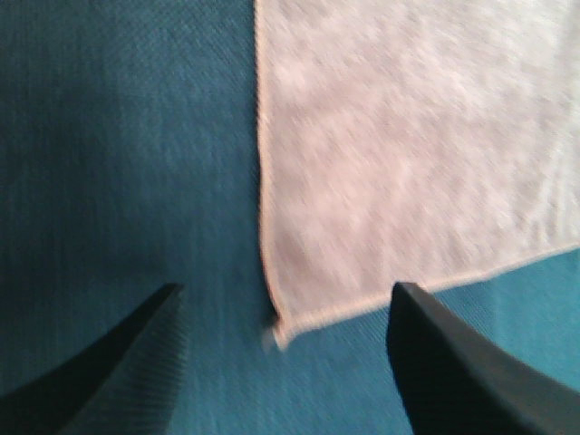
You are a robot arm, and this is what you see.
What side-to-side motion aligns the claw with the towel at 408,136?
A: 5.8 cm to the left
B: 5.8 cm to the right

B

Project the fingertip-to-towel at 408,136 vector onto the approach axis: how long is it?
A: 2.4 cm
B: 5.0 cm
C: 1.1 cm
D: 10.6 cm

D

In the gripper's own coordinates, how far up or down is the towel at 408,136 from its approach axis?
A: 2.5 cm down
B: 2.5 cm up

B

